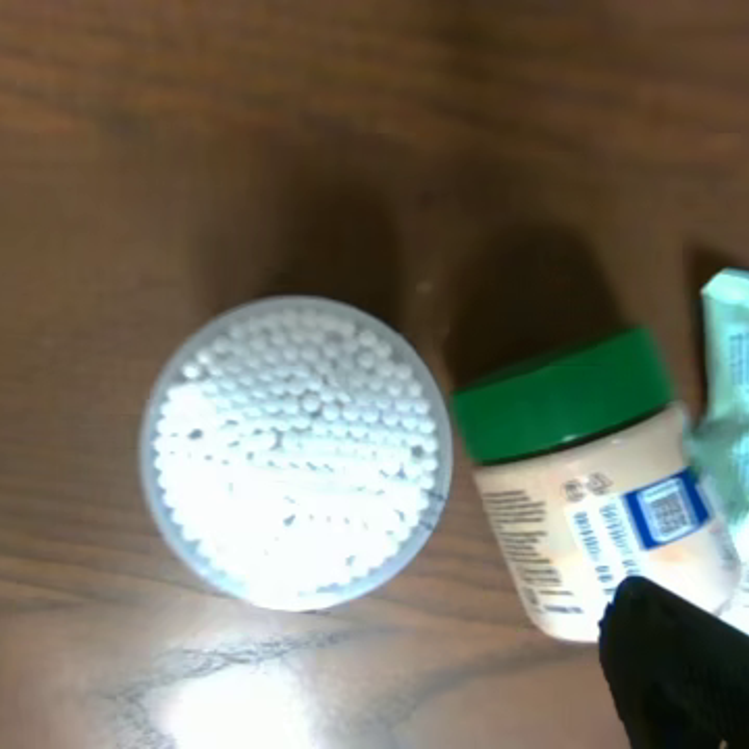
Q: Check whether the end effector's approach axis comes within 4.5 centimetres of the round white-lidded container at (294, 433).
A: yes
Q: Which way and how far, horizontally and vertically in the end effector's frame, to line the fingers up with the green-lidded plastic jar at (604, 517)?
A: right by 8.8 centimetres, down by 4.4 centimetres
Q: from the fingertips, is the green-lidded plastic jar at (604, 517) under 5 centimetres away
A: no
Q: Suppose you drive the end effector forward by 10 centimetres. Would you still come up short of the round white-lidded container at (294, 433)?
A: no
